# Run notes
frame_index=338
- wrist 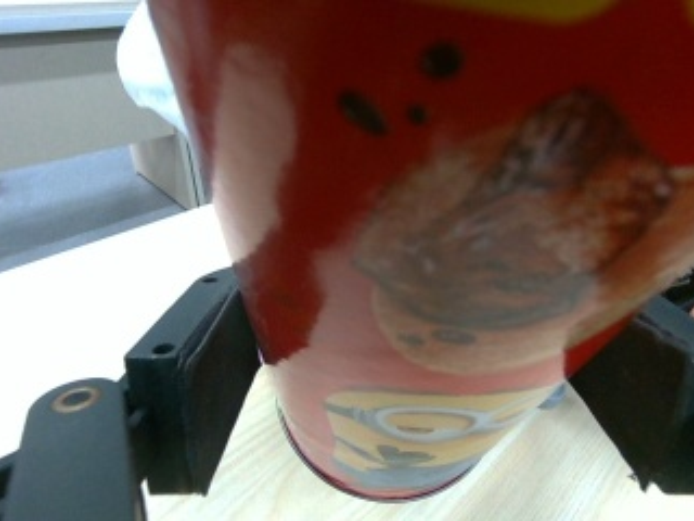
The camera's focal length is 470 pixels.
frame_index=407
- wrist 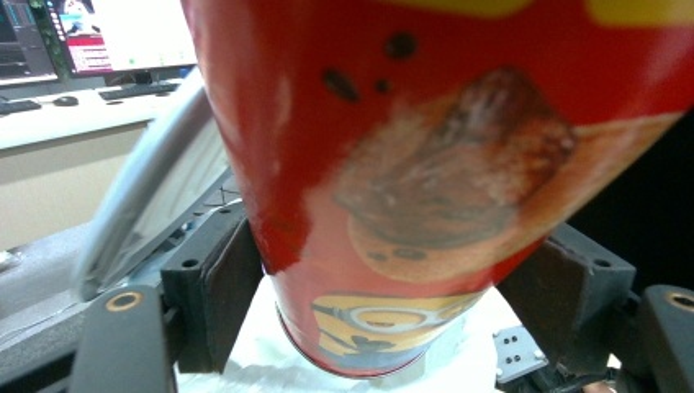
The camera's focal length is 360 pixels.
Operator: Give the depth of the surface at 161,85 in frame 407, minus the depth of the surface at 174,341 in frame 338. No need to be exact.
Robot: 1.6 metres
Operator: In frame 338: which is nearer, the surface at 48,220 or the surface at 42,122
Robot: The surface at 42,122
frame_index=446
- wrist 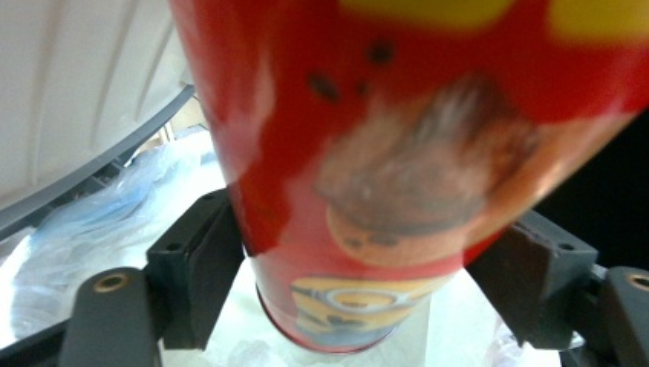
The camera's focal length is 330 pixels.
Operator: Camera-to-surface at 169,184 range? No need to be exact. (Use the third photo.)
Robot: About 0.2 metres
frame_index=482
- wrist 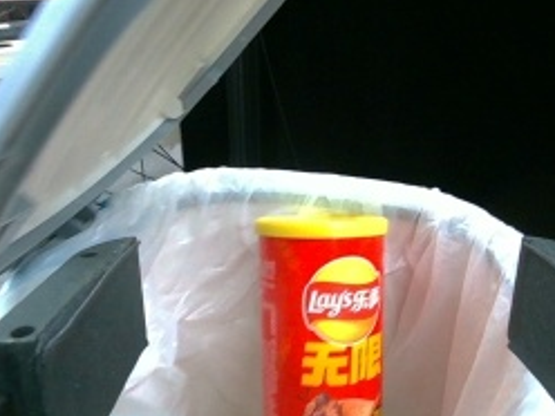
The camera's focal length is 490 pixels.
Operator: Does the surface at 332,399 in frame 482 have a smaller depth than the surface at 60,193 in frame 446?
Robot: No
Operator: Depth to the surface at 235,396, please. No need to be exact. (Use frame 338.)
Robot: About 0.1 metres
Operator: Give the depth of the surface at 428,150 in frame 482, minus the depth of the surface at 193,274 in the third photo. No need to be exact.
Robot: 0.8 metres
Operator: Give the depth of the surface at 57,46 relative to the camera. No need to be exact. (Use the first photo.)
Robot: About 1.3 metres
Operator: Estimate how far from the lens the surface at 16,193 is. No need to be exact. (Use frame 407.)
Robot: About 1.2 metres
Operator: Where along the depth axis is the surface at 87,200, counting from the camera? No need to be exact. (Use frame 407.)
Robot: About 1.4 metres
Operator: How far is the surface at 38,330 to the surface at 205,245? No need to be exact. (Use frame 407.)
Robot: About 1.8 metres
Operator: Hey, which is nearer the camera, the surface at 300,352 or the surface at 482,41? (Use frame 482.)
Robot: The surface at 300,352
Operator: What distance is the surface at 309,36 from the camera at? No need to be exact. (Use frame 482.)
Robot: About 1.0 metres
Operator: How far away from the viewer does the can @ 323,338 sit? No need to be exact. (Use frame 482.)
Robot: About 0.2 metres
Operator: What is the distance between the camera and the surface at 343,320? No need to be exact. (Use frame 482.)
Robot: About 0.2 metres
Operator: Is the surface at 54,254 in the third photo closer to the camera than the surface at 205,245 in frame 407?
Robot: No
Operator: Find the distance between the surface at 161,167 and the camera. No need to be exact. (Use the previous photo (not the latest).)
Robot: About 0.2 metres
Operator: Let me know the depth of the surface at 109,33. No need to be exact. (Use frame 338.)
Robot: About 1.4 metres
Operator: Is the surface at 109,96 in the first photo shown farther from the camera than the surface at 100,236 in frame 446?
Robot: Yes
